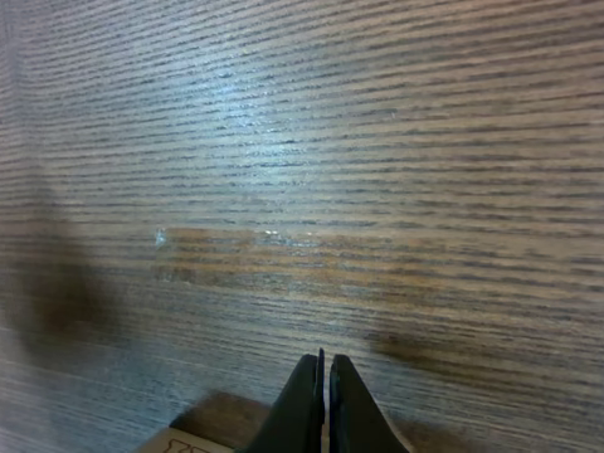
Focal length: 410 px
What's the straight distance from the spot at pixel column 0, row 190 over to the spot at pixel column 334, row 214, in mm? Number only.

145

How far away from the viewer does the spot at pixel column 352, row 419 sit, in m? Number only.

0.063

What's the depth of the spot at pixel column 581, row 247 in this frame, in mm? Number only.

82

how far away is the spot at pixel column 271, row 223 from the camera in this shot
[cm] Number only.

11.5

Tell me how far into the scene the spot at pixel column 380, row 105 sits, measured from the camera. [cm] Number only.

9.7

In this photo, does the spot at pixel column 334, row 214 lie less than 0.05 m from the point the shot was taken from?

no

